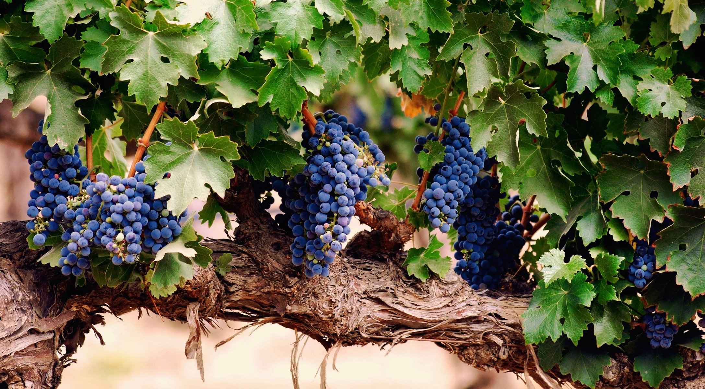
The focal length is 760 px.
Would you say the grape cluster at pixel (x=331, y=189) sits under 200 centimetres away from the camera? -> Yes
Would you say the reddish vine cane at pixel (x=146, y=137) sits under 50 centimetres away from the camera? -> No
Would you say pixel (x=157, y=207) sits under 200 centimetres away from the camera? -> Yes
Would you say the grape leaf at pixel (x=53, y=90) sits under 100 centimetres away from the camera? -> Yes
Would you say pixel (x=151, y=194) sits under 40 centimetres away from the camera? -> No
